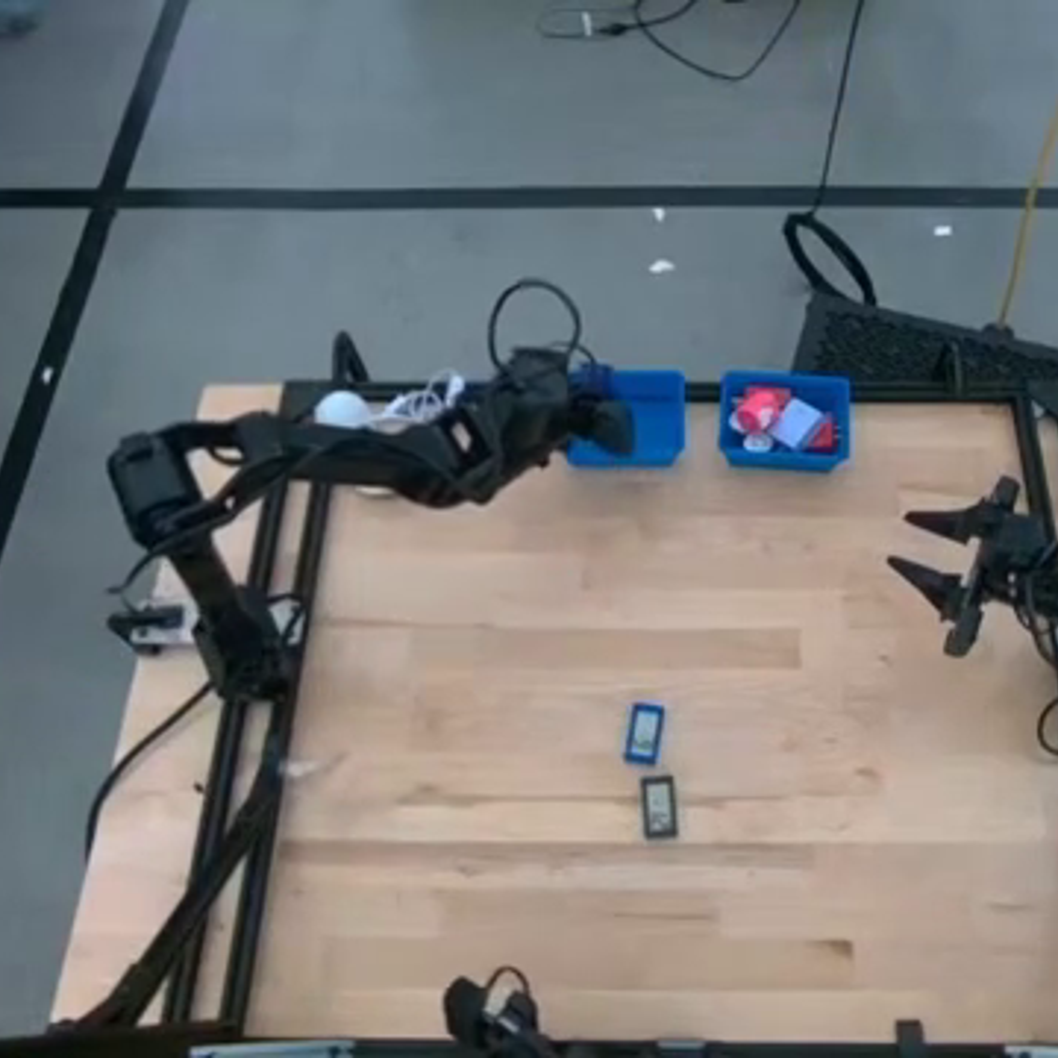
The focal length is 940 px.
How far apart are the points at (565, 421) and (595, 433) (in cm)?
3.4
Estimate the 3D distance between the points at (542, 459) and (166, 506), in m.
0.375
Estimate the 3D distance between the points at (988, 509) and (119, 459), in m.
0.759
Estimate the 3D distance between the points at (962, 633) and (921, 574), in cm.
7.4
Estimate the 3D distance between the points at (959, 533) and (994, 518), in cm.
3.9
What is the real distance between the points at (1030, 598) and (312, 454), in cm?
65.1
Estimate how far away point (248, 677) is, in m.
0.938
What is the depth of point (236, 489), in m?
0.712
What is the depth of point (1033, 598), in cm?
87.8
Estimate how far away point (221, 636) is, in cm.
88.6
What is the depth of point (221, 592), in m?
0.834
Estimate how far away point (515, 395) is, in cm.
85.7
